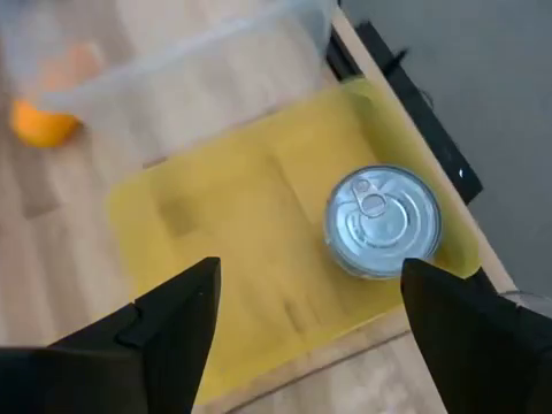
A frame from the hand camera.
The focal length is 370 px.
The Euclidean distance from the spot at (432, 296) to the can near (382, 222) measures 20.3 cm.
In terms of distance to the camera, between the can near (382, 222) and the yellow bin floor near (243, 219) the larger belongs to the yellow bin floor.
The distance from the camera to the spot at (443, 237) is 31.1 cm.
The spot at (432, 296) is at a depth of 8.7 cm.
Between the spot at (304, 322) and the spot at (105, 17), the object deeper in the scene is the spot at (105, 17).
